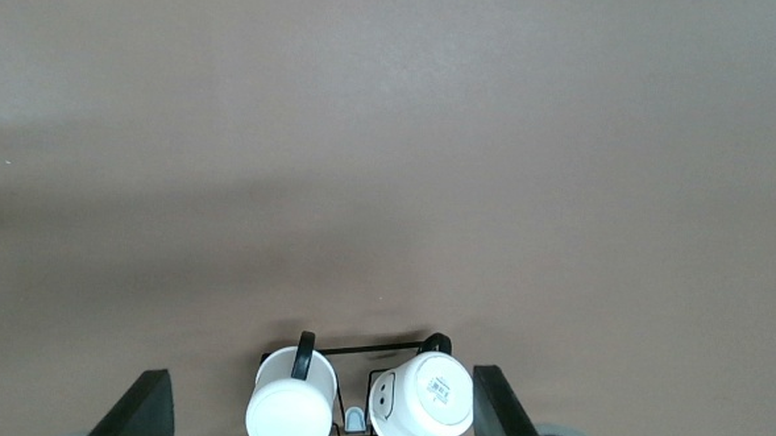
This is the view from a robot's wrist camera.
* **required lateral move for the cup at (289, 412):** left
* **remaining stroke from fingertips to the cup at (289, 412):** 32.0cm
